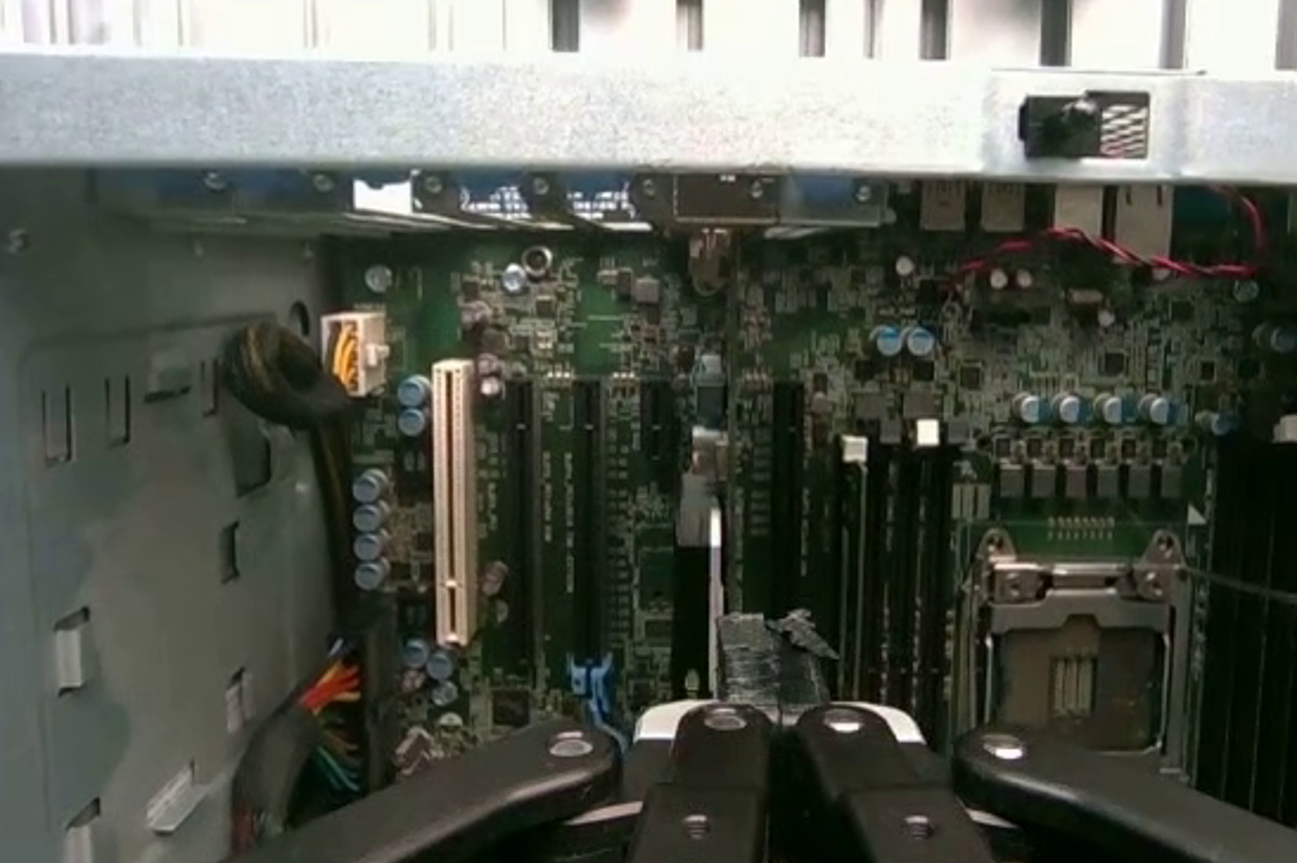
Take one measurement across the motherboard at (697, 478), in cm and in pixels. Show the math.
Actual span ≈ 27.0 cm
Edge pixels: (354, 483), (1213, 472)
Span in the image = √((1213 - 354)² + (483 - 472)²) = 859 px
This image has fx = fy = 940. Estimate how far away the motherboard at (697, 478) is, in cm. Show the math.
Distance = focal length · actual span / span in the image = 940 · 27.0 / 859 = 29.5 cm
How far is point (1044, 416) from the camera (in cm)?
29.0
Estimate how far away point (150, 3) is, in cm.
28.9
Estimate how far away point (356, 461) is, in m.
0.289
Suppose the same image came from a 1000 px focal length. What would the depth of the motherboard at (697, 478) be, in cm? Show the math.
Distance = focal length · actual span / span in the image = 1000 · 27.0 / 859 = 31.4 cm
